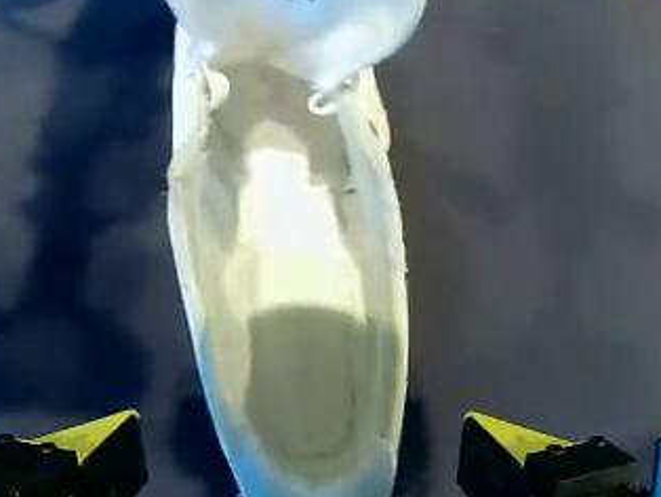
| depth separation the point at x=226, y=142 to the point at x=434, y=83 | 4.0 centimetres |
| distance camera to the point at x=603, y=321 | 23.9 centimetres |
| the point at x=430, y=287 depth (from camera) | 23.6 centimetres |
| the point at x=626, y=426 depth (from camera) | 22.9 centimetres |
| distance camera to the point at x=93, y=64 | 24.6 centimetres |
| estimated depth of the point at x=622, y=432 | 22.8 centimetres |
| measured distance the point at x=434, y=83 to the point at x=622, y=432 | 25.7 centimetres |
